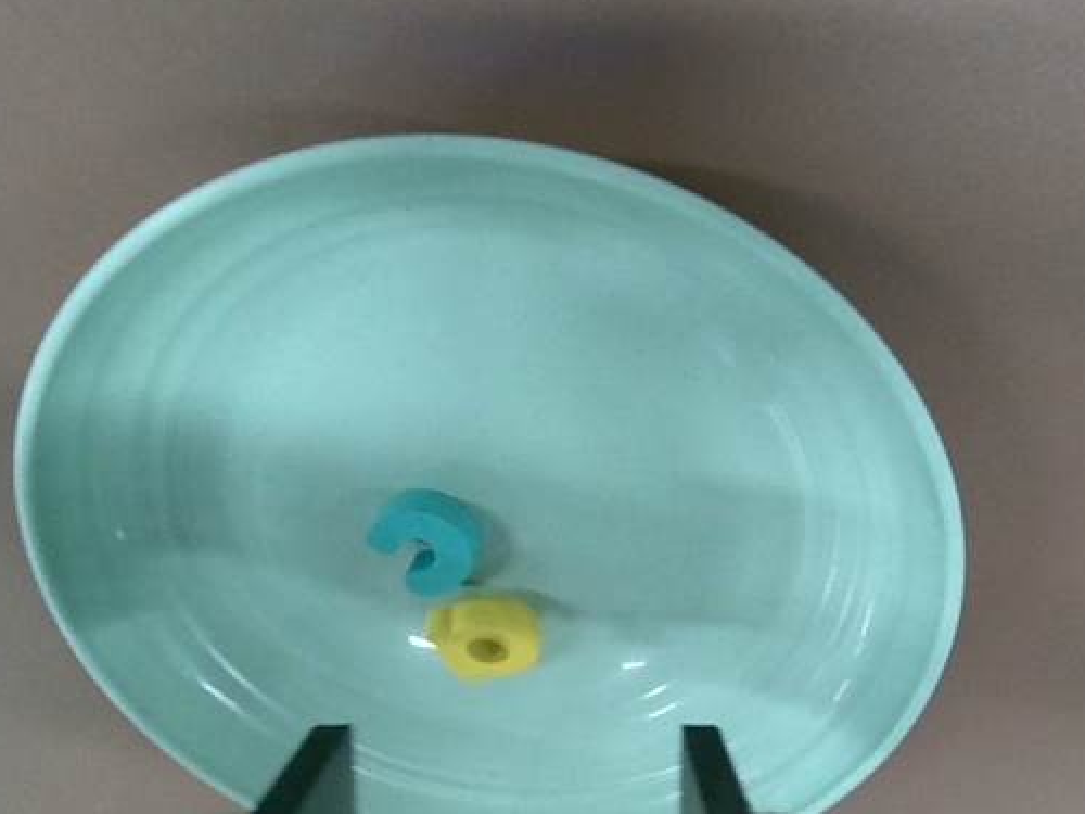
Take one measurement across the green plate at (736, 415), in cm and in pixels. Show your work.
Physical size ≈ 18.8 cm
Edge pixels: (58, 316), (925, 704)
Size in pixels = √((925 − 58)² + (704 − 316)²) = 950 px
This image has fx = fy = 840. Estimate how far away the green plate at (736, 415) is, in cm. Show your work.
Depth = focal length × physical size / size in pixels = 840 × 18.8 / 950 = 16.6 cm
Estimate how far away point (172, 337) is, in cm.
16.3
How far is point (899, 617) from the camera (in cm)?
17.9
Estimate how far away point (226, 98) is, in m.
0.151
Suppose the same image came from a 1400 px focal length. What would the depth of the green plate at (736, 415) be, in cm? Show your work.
Depth = focal length × physical size / size in pixels = 1400 × 18.8 / 950 = 27.7 cm
